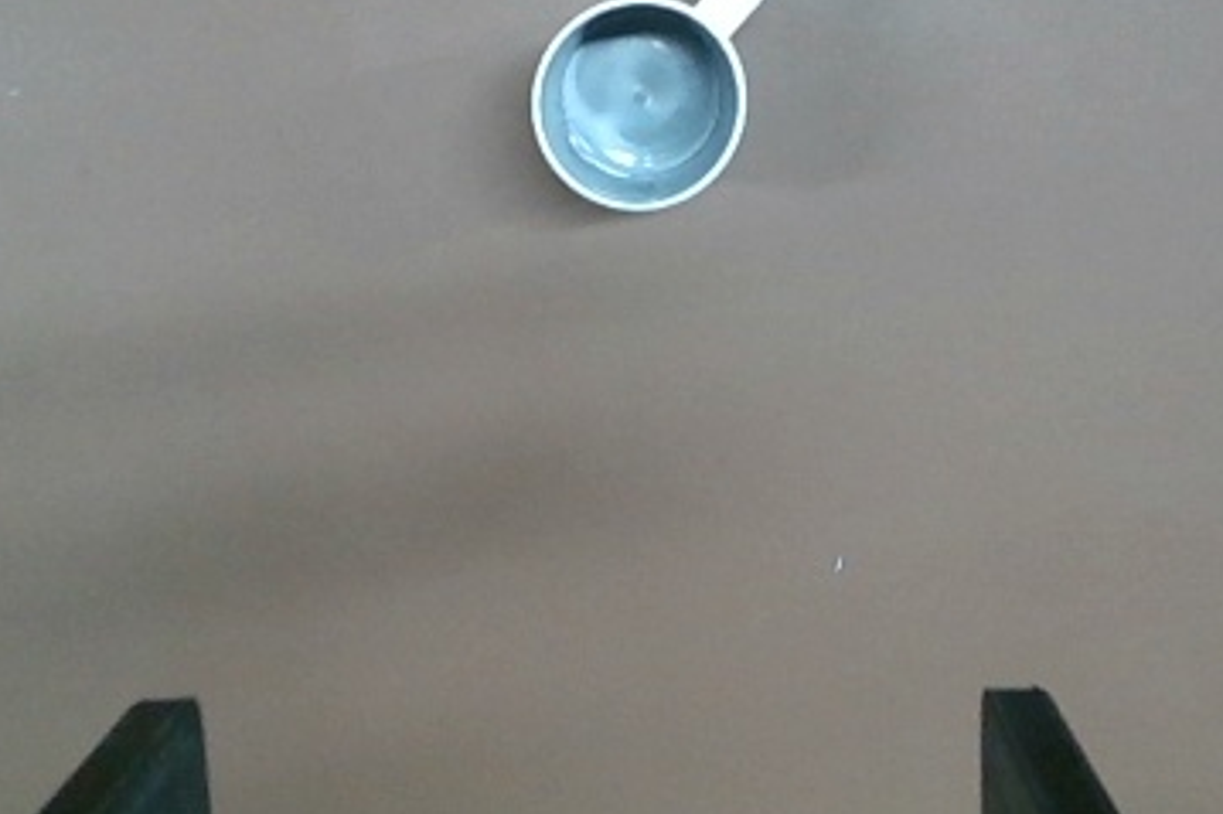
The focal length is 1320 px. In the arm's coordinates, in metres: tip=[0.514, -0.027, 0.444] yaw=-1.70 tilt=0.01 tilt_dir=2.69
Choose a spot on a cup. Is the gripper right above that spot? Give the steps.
Cup: pixel (645, 76)
Going straight down, the gripper lands at: (657, 238)
Error right in the picture ≈ -0.004 m
Error up in the picture ≈ 0.074 m
Picture right, in the arm's axes = (cos(yaw), sin(yaw)) = (cos(-1.70), sin(-1.70)) = (-0.129, -0.992)
Picture up, in the arm's axes = (-sin(yaw), cos(yaw)) = (0.992, -0.129)
Move = error right × picture right + error up × picture up = -0.004 × (-0.129, -0.992) + 0.074 × (0.992, -0.129) = (0.074, -0.006) m
New position = tip + move = (0.514, -0.027) + (0.074, -0.006) = (0.588, -0.033) m
Distance to move = √(0.074² + (-0.006)²) = 0.074 m
Lined up (within 0.02 m)? 0.074 ≥ 0.02, so no
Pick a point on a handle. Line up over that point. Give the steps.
Handle: pixel (727, 5)
Going straight down, the gripper lands at: (657, 238)
Error right in the picture ≈ 0.033 m
Error up in the picture ≈ 0.105 m
Picture right, in the arm's axes = (cos(yaw), sin(yaw)) = (cos(-1.70), sin(-1.70)) = (-0.129, -0.992)
Picture up, in the arm's axes = (-sin(yaw), cos(yaw)) = (0.992, -0.129)
Move = error right × picture right + error up × picture up = 0.033 × (-0.129, -0.992) + 0.105 × (0.992, -0.129) = (0.100, -0.046) m
New position = tip + move = (0.514, -0.027) + (0.100, -0.046) = (0.614, -0.073) m
Distance to move = √(0.100² + (-0.046)²) = 0.110 m
Lined up before the move (within 0.02 m)? 0.110 ≥ 0.02, so no
